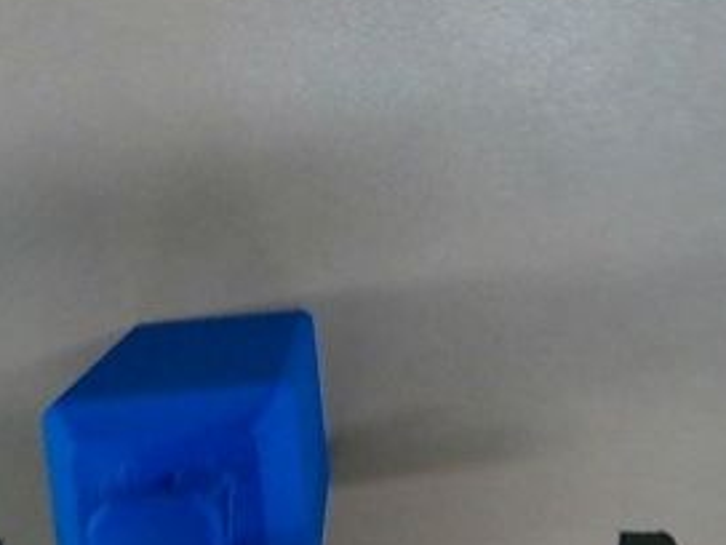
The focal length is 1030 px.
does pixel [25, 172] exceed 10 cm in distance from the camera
Yes
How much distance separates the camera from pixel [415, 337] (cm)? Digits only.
25.9
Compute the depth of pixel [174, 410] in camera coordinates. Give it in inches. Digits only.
7.5
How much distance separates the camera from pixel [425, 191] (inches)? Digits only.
10.0
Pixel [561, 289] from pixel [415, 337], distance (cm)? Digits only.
3.8
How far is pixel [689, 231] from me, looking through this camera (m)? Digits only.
0.254
